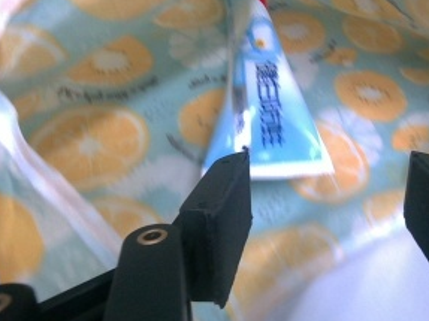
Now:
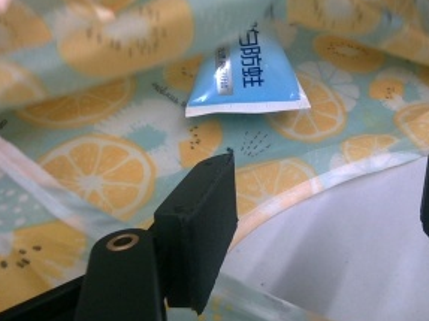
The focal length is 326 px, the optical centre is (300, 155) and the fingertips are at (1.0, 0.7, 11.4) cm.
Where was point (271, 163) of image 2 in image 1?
[290, 232]
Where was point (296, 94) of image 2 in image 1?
[317, 152]
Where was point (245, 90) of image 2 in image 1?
[265, 150]
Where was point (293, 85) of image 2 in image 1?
[315, 143]
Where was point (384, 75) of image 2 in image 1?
[408, 121]
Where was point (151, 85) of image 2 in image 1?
[166, 138]
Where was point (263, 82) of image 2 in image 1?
[284, 142]
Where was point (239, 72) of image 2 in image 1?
[259, 130]
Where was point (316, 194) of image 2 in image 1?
[338, 266]
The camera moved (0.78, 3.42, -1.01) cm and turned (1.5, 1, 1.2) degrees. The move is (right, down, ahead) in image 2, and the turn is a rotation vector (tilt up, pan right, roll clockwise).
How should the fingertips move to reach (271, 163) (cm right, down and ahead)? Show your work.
Match in image 1: (290, 232)
Lens distortion: small
Without the rotation = (290, 232) rotated by (-1.5, -1, -1.2) degrees = (286, 241)
Parallax in y = 241 − 163 = 78 px
Pixels from centre = 241 − 155 = 86 px
Depth = (focal length × move down − pixels from centre × move ahead) / parallax = (326 × 3.42 − 86 × (-1.01)) / 78 = (1114.92 − (-86.86)) / 78 = 1201.78 / 78 = 15.4 cm
Right of the camera = (x − centre x) × depth / focal length = (271 − 300) × 15.4 / 326 = -1.4 cm
Down from the camera = (y − centre y) × depth / focal length = (163 − 155) × 15.4 / 326 = 0.4 cm
Offset = (right, down, depth) − fingertips = (-1.4, 0.4, 15.4) − (1.0, 0.7, 11.4) = (-2.4, -0.3, 4.0) cm
Would closing now pinch that exact spot? no
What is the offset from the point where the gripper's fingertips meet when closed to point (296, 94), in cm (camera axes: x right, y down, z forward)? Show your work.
Match in image 1: (317, 152)
Lens distortion: small
Without the rotation = (317, 152) rotated by (-1.5, -1, -1.2) degrees = (311, 160)
Parallax in y = 160 − 94 = 66 px
Pixels from centre = 160 − 155 = 5 px
Depth = (focal length × move down − pixels from centre × move ahead) / parallax = (326 × 3.42 − 5 × (-1.01)) / 66 = (1114.92 − (-5.05)) / 66 = 1119.97 / 66 = 17.0 cm
Right of the camera = (x − centre x) × depth / focal length = (296 − 300) × 17.0 / 326 = -0.2 cm
Down from the camera = (y − centre y) × depth / focal length = (94 − 155) × 17.0 / 326 = -3.2 cm
Offset = (right, down, depth) − fingertips = (-0.2, -3.2, 17.0) − (1.0, 0.7, 11.4) = (-1.2, -3.9, 5.6) cm
Would closing now pinch that exact spot? no
